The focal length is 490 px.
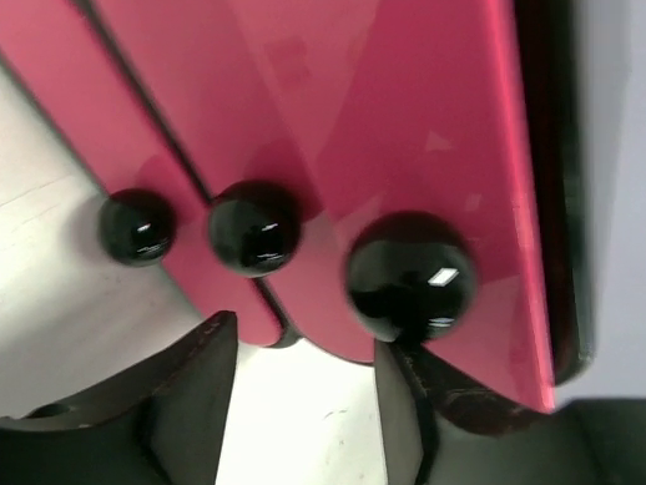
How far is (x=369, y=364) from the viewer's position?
213 mm

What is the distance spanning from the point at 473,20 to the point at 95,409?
9.8 cm

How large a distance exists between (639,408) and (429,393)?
52 millimetres

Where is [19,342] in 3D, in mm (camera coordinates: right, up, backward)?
(-117, -38, -184)

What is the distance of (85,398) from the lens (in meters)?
0.080

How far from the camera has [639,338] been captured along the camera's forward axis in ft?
1.789

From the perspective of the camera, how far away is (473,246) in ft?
0.424

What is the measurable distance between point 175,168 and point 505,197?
111 mm

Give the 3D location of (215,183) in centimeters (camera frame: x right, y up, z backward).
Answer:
(-3.7, 2.0, -16.9)

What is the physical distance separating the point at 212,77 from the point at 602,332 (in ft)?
1.894

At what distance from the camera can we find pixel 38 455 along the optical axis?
0.046 meters

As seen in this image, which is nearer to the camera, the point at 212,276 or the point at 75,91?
the point at 75,91

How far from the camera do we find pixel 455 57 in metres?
0.104

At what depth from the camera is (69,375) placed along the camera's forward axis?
0.200m

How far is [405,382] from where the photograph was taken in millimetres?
90

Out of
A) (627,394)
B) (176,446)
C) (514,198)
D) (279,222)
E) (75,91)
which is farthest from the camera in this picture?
(627,394)

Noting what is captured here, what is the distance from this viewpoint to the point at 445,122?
0.113 m

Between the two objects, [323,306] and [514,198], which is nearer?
[514,198]

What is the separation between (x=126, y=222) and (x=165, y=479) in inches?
4.58

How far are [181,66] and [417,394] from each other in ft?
0.366

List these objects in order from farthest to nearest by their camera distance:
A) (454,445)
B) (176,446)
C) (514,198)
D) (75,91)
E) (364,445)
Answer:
1. (364,445)
2. (75,91)
3. (514,198)
4. (176,446)
5. (454,445)

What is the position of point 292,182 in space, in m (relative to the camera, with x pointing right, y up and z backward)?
(-0.009, 0.018, -0.151)

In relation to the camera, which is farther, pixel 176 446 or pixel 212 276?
pixel 212 276
